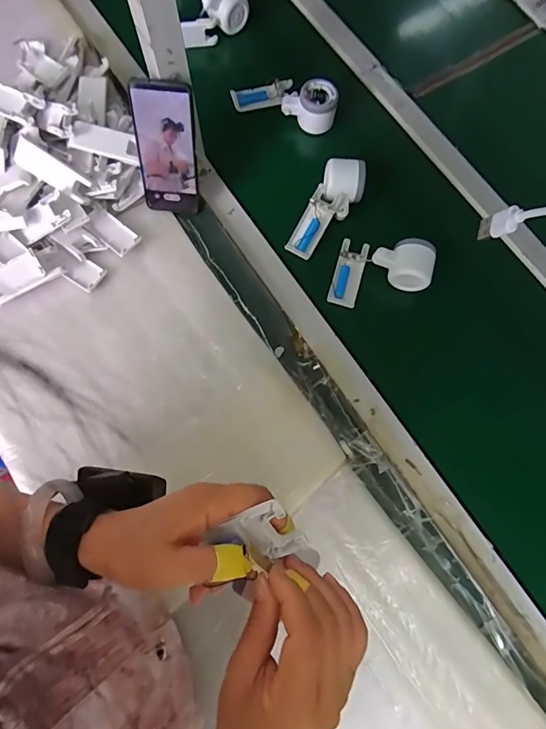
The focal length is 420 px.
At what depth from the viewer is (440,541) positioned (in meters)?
0.516

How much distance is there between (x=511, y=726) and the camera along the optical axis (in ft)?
1.507

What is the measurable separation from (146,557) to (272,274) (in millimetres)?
436

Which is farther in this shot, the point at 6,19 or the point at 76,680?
the point at 6,19

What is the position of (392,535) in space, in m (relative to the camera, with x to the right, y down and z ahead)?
(0.147, 0.211, 0.516)

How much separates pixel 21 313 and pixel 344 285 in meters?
0.443

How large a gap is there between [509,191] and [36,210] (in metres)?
0.833

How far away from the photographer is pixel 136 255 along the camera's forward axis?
1.969ft

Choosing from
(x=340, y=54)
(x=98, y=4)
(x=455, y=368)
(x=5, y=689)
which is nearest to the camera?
(x=5, y=689)

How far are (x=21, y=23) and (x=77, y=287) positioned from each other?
0.595m

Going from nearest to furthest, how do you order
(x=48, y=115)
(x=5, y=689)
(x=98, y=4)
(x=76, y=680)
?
(x=5, y=689) < (x=76, y=680) < (x=48, y=115) < (x=98, y=4)

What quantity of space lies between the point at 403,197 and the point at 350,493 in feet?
1.755

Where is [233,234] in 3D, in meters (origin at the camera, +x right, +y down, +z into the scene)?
(-0.058, -0.193, 0.623)

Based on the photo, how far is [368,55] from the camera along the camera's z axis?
0.720 m

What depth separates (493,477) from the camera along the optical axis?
76.8 cm

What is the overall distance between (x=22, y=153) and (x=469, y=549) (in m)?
0.756

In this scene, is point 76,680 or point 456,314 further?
point 456,314

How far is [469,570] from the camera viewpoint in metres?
0.507

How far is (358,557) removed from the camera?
0.510 m

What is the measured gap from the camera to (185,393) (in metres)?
0.557

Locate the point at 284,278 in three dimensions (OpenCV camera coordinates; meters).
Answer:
(0.017, -0.125, 0.610)

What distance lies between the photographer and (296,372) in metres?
0.565

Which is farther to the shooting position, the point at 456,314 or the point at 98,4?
the point at 456,314
